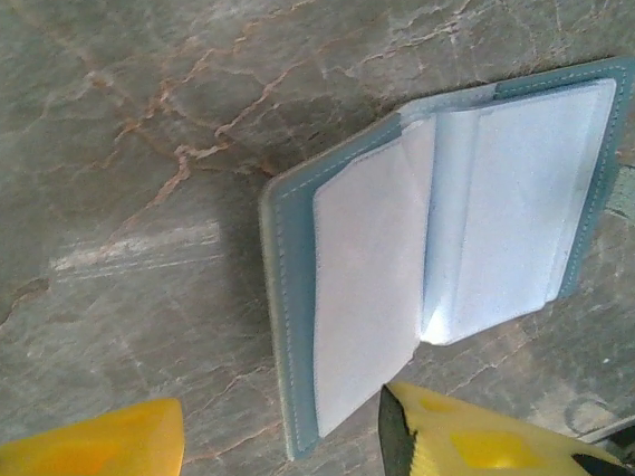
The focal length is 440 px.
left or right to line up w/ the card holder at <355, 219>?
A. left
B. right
B
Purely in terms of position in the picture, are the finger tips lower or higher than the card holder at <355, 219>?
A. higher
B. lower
B
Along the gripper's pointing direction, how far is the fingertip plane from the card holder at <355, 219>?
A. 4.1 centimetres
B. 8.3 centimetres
A
